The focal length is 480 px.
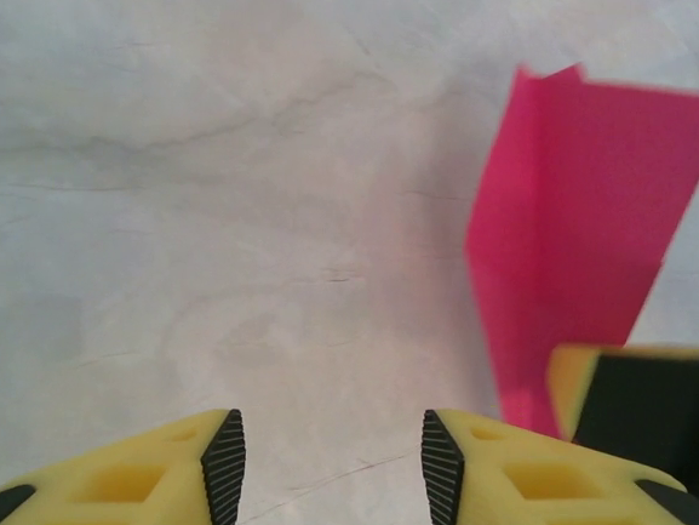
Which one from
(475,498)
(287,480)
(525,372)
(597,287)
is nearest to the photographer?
(475,498)

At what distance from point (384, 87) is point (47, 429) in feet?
0.656

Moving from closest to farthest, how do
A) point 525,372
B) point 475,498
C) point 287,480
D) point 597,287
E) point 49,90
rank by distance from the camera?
point 475,498 < point 49,90 < point 287,480 < point 597,287 < point 525,372

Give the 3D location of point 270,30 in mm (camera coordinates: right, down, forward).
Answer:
(-34, -100, 202)

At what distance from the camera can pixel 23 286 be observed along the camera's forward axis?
142 mm

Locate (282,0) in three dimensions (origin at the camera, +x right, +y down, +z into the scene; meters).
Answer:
(-0.030, -0.117, 0.207)

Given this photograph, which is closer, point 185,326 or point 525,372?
point 185,326

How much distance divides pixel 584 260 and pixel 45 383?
214mm

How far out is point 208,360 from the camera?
0.171 meters

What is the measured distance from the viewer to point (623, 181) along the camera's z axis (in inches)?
7.87

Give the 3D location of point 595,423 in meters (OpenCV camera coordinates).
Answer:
(0.086, 0.056, 0.170)

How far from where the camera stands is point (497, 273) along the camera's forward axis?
0.762 ft

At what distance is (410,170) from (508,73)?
112 mm

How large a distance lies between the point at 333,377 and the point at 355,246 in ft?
0.189

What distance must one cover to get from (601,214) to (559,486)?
0.165 m

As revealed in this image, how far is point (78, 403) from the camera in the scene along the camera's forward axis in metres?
0.147

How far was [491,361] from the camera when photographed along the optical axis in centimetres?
25.4

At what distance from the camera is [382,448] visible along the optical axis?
209 mm

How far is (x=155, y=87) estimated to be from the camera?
0.563 feet

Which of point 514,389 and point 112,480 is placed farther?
point 514,389

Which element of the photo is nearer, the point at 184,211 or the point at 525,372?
the point at 184,211

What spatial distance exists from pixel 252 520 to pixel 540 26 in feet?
1.104

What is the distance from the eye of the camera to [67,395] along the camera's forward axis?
0.145 meters
